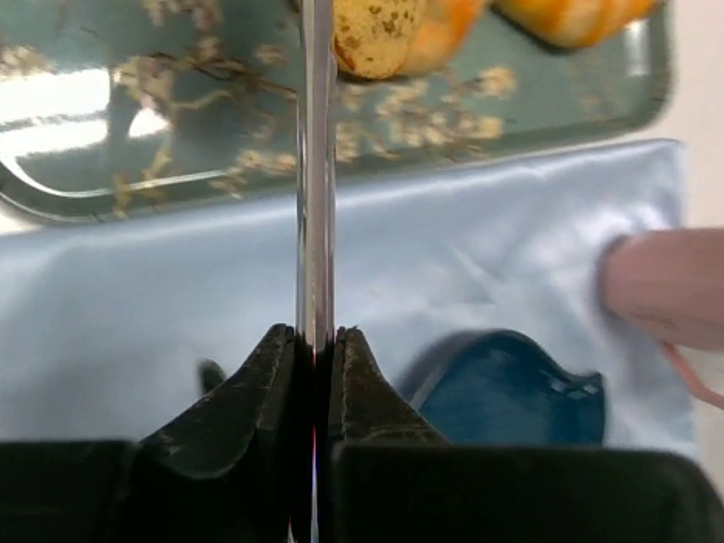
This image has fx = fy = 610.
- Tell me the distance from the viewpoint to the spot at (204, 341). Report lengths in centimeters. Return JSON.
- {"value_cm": 28.9}
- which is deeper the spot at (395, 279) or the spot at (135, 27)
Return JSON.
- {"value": "spot at (395, 279)"}
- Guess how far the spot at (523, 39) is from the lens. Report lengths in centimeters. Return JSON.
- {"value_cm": 37.9}
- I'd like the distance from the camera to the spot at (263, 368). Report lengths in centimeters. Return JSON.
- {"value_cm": 11.2}
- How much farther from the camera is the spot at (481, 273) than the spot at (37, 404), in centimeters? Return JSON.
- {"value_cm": 13.1}
